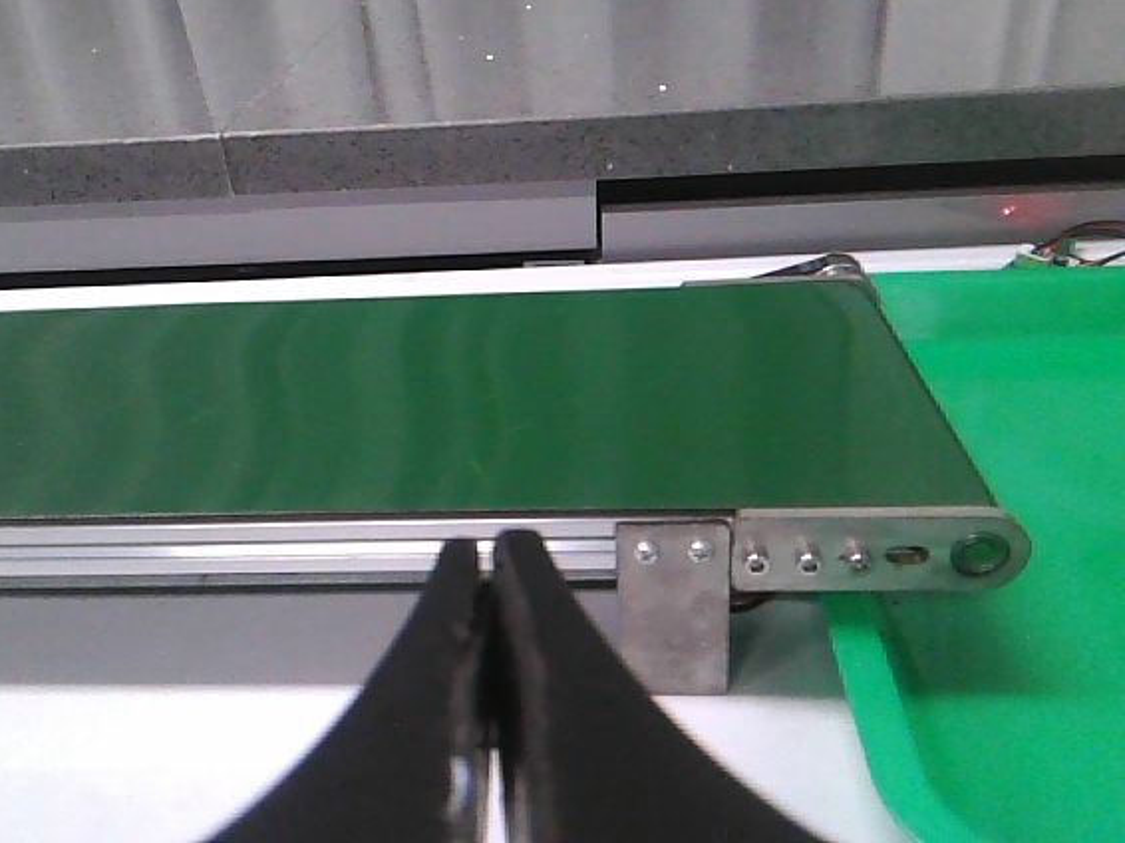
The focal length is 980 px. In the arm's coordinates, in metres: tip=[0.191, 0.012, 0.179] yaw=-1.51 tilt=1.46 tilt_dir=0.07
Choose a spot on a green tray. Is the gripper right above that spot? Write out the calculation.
Green tray: pixel (986, 694)
Going straight down, the gripper lands: below the image
Gap right in the image ≈ 0.141 m
Gap up in the image ≈ 0.133 m
Image right, in the arm's axes = (cos(yaw), sin(yaw)) = (cos(-1.51), sin(-1.51)) = (0.061, -0.998)
Image up, in the arm's axes = (-sin(yaw), cos(yaw)) = (0.998, 0.061)
Move = gap right · image right + gap up · image up = 0.141 · (0.061, -0.998) + 0.133 · (0.998, 0.061) = (0.141, -0.133) m
Target = tip + move = (0.191, 0.012) + (0.141, -0.133) = (0.332, -0.121) m
Length of the move = √(0.141² + (-0.133)²) = 0.194 m
Lined up (within 0.02 m)? 0.194 ≥ 0.02, so no
